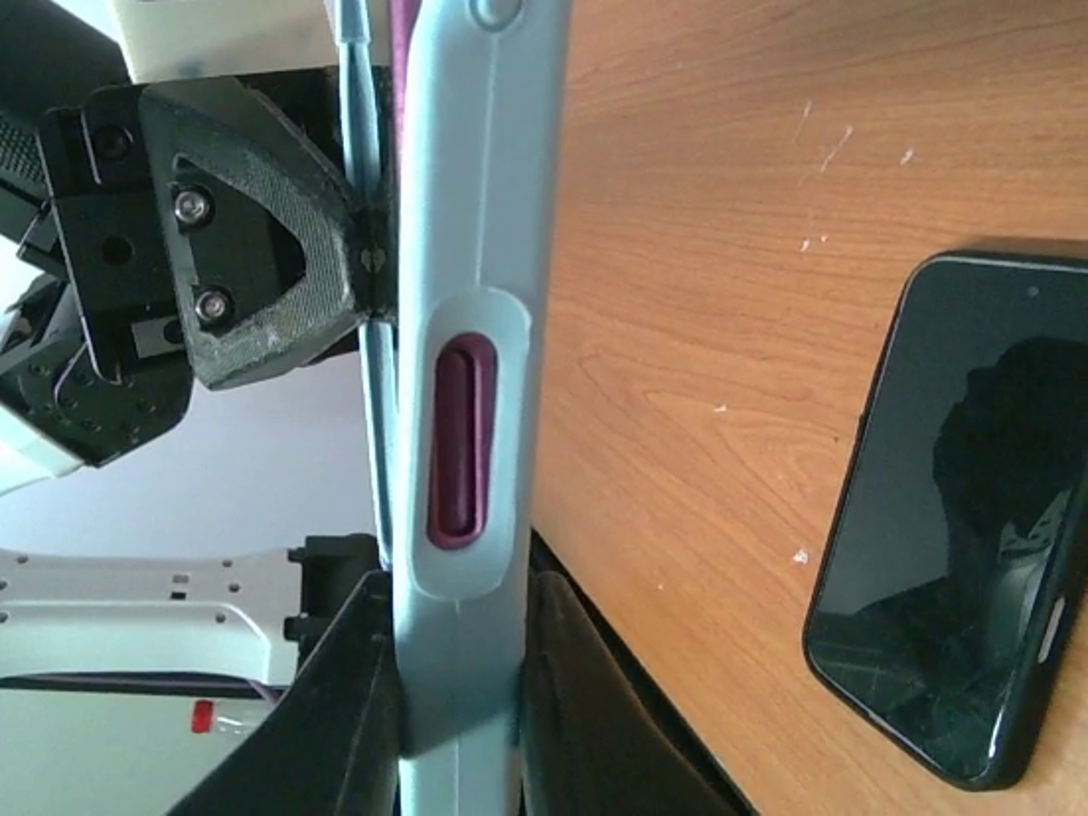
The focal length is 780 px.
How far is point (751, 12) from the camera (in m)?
0.39
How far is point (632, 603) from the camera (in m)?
0.40
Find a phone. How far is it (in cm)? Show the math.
Position in the image: (950, 587)
Edge pixels: (906, 750), (1038, 258)
Span in pixels = sqrt((1038 - 906)^2 + (750 - 258)^2) = 509 px
Real span: about 15.0 cm
Distance from the camera = focal length * real span / span in pixels = 780 * 15.0 / 509 = 23.0 cm
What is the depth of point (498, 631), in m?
0.07
